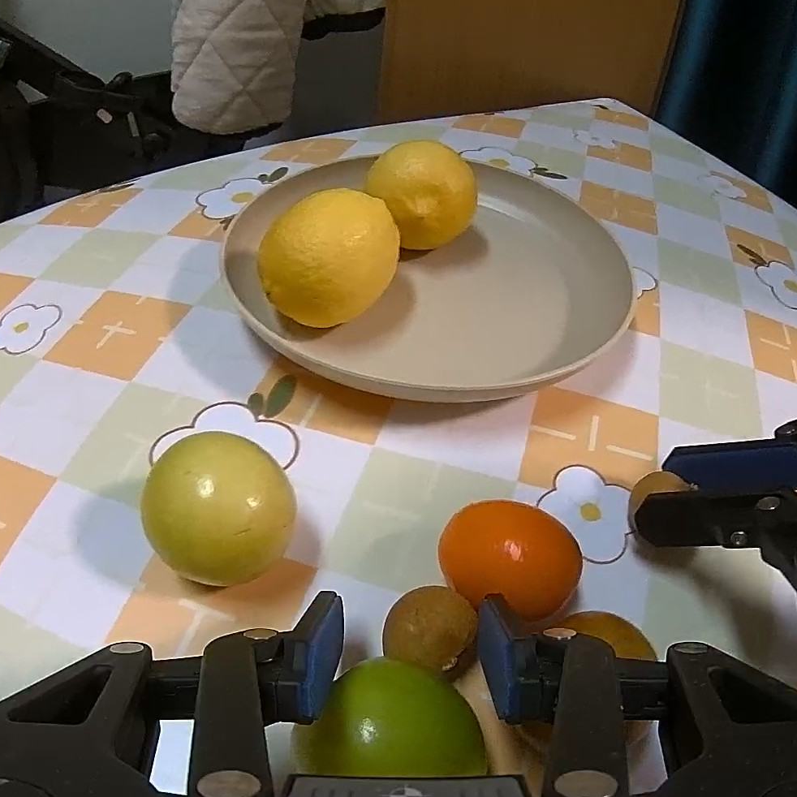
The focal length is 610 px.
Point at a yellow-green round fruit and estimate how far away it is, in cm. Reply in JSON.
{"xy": [217, 506], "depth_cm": 16.4}
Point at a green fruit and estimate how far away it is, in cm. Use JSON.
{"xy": [394, 720], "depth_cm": 12.6}
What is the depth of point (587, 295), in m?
0.285
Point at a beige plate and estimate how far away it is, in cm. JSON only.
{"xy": [552, 322], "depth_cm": 27.9}
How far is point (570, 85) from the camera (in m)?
0.559
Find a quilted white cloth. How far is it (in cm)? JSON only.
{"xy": [260, 14], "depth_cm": 56.1}
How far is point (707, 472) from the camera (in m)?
0.199
